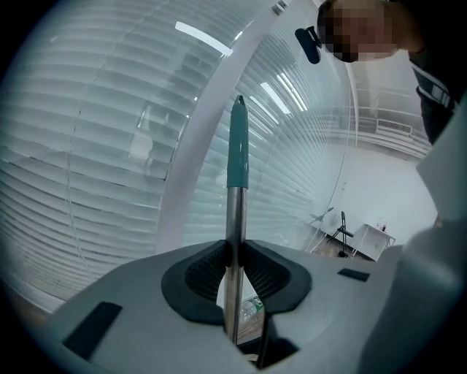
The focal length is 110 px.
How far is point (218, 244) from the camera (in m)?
0.09
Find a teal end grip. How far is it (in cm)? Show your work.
Position in the image: (237, 163)
Opposite edges: (229, 141), (247, 141)
Apparent size = 247 - 229 = 18 px
True size: about 1.8 cm
Depth = focal length * true size / apparent size = 110 * 1.8 / 18 = 11.0 cm
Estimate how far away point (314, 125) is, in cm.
29.4
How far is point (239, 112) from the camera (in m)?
0.10
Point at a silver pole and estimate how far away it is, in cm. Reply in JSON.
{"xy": [236, 228], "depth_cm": 9.8}
